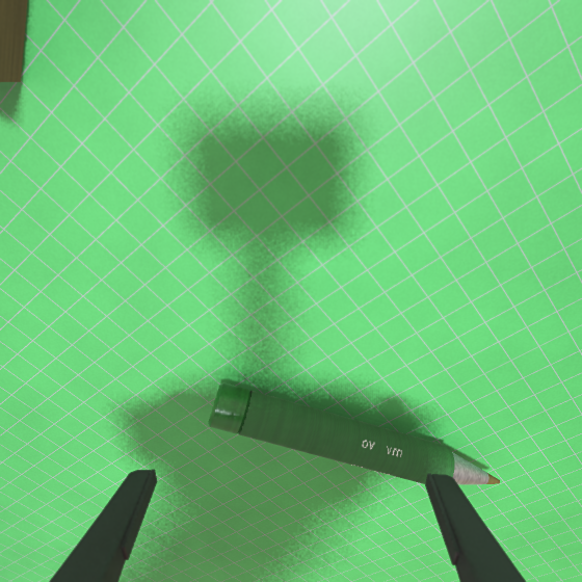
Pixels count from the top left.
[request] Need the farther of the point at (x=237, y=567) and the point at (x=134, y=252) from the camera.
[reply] The point at (x=237, y=567) is more distant.
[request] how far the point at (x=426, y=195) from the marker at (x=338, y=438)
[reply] Around 9.0 centimeters, point to point.
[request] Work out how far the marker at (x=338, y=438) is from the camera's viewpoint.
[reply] Somewhere near 14.5 centimeters.
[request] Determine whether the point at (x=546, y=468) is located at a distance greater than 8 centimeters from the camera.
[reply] yes
